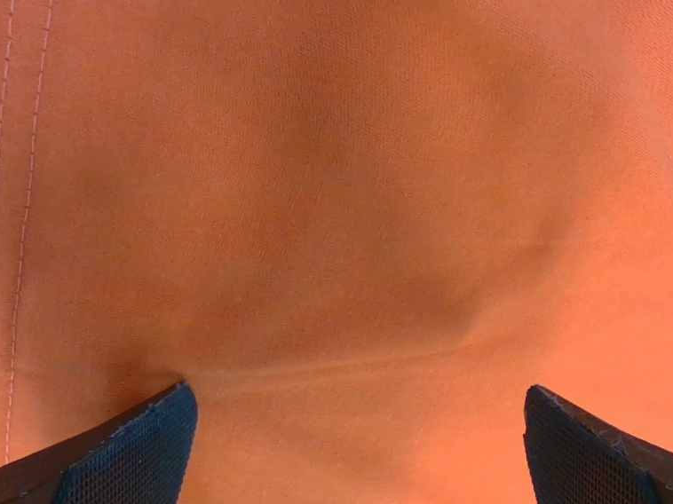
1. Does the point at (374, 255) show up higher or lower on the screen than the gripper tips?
higher
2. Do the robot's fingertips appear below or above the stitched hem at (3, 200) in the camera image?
below
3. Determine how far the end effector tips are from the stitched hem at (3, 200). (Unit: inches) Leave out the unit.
3.6
